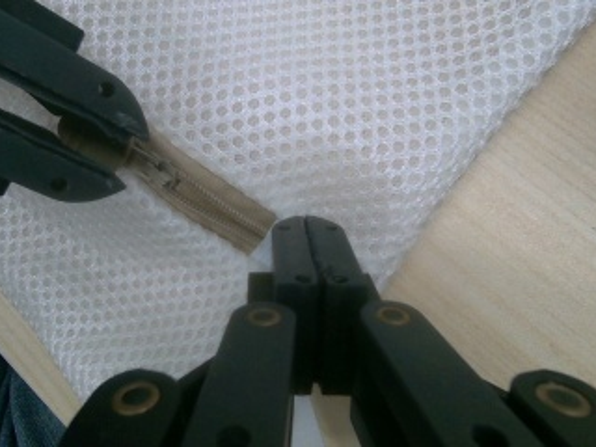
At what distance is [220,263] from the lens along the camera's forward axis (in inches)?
4.27

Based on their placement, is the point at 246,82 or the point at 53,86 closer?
the point at 53,86

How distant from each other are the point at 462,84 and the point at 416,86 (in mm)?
11

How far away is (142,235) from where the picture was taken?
110 millimetres

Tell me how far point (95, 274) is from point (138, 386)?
7.1 cm

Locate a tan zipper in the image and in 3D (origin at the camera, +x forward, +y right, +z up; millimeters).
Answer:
(200,200), at (109, -27, 6)

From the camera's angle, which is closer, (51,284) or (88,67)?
(88,67)

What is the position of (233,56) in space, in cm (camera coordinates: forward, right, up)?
(11.1, -1.8, 4.6)

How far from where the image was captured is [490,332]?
0.356ft

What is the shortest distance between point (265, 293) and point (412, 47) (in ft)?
0.254

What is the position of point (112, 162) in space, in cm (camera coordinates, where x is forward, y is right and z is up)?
(9.3, -4.4, 1.4)

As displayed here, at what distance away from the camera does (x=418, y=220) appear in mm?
103

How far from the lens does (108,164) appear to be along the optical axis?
0.304ft

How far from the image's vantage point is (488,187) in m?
0.109

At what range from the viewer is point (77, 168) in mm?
75

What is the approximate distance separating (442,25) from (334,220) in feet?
0.192

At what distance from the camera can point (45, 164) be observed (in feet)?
0.236
